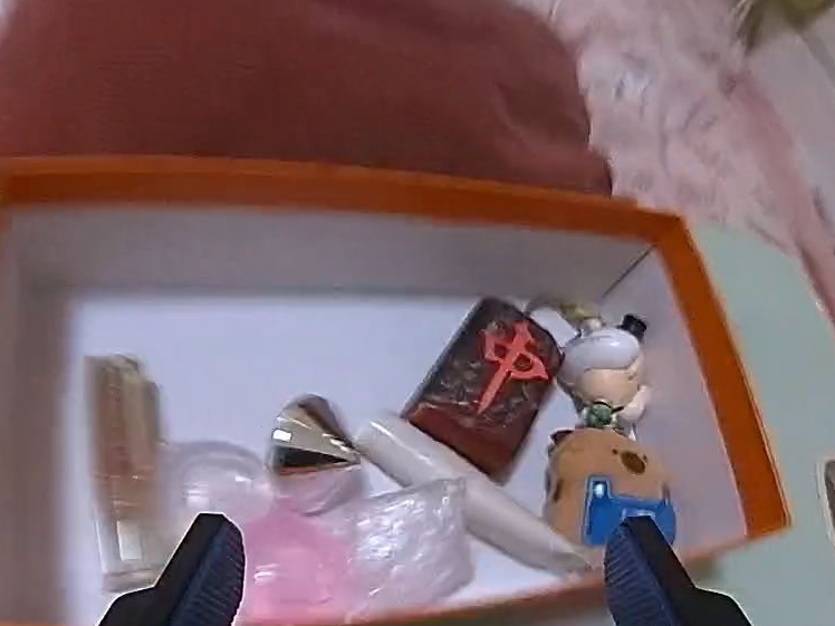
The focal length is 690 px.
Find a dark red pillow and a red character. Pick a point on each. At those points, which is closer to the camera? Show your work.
Dark red pillow: pixel (256, 30), depth ≈ 25.8 cm
Red character: pixel (490, 388), depth ≈ 23.2 cm
Comparison: 23.2 < 25.8
Closer: red character
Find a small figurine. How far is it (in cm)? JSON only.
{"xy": [607, 453], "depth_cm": 23.2}
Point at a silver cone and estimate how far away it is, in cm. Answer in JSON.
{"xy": [318, 444], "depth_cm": 21.5}
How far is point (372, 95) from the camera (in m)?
0.271
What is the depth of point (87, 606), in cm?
17.9
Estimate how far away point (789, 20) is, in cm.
80.9
